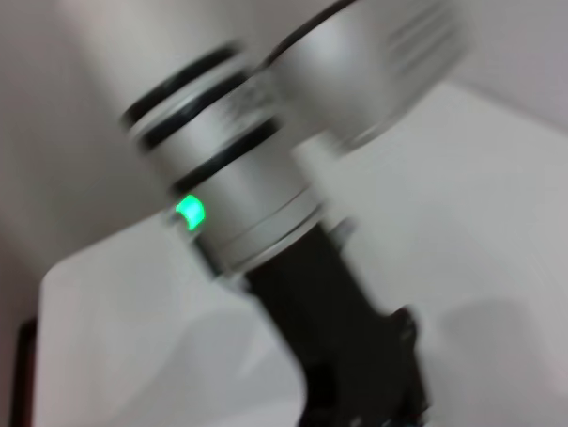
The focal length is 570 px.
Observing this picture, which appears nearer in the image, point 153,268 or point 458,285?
point 458,285

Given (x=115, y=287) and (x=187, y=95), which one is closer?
(x=187, y=95)

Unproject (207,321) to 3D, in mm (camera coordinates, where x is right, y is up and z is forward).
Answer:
(-72, -100, 531)

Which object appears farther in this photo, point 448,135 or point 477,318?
point 448,135

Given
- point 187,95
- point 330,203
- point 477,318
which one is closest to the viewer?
point 187,95

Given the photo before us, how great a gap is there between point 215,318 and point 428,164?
0.281m

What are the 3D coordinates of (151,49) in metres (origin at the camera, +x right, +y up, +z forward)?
(-0.058, 0.072, 0.251)

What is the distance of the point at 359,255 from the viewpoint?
1.741 feet

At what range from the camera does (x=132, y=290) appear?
615mm

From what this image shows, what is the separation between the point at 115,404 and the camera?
19.04 inches

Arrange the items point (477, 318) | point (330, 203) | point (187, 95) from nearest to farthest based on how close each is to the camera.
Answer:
point (187, 95) < point (477, 318) < point (330, 203)

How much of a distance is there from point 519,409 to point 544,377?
29mm

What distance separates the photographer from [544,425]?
343 millimetres

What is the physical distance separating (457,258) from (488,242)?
31 millimetres

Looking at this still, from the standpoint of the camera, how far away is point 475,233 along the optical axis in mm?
501

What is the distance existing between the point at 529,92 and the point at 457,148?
0.088 m

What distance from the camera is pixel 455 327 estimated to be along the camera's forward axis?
16.74 inches

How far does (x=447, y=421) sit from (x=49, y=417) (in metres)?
0.340

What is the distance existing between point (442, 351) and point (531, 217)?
16.1cm

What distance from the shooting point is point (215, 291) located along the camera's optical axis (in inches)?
22.15

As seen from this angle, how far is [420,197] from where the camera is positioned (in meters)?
0.573

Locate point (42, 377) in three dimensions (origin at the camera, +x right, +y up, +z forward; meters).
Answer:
(-0.229, -0.156, 0.548)

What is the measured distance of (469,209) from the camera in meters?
0.532
